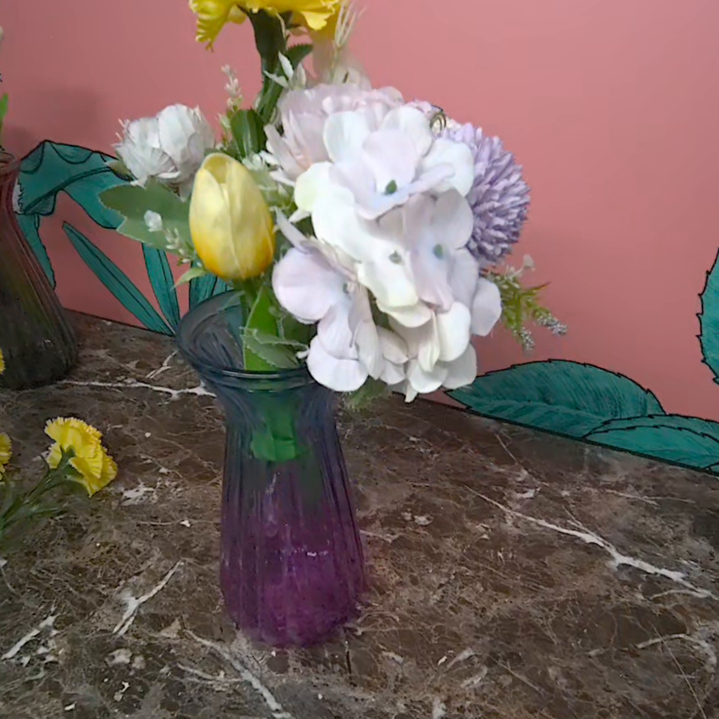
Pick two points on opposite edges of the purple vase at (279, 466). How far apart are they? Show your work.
True size: about 7.6 cm
Edge pixels: (222, 478), (343, 455)
Apparent size = sqrt((343 - 222)^2 + (478 - 455)^2) = 123 px
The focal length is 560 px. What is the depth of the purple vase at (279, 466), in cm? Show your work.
Depth = focal length * true size / apparent size = 560 * 7.6 / 123 = 34.6 cm
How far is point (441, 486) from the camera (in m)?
0.546
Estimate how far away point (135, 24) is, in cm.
58.6
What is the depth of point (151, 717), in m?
0.366
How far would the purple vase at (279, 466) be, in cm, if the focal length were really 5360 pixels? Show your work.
Depth = focal length * true size / apparent size = 5360 * 7.6 / 123 = 331.2 cm
